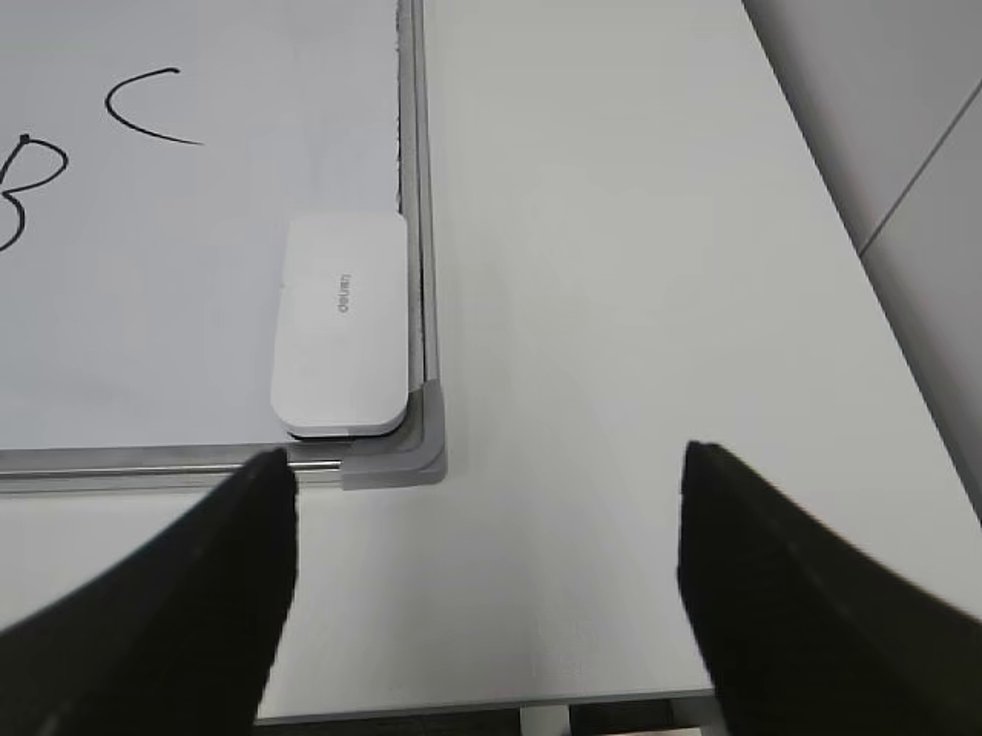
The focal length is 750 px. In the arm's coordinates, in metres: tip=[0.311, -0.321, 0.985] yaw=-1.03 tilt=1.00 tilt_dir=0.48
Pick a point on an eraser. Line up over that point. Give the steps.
Eraser: pixel (339, 325)
Going straight down, the gripper lands at: (430, 688)
Error right in the picture ≈ -0.047 m
Error up in the picture ≈ 0.149 m
Picture right, in the arm's axes = (cos(yaw), sin(yaw)) = (cos(-1.03), sin(-1.03)) = (0.515, -0.857)
Picture up, in the arm's axes = (-sin(yaw), cos(yaw)) = (0.857, 0.515)
Move = error right × picture right + error up × picture up = -0.047 × (0.515, -0.857) + 0.149 × (0.857, 0.515) = (0.103, 0.117) m
Goal = tip + move = (0.311, -0.321) + (0.103, 0.117) = (0.414, -0.204) m
Length of the move = √(0.103² + 0.117²) = 0.156 m
Lined up before moving (within 0.02 m)? 0.156 ≥ 0.02, so no
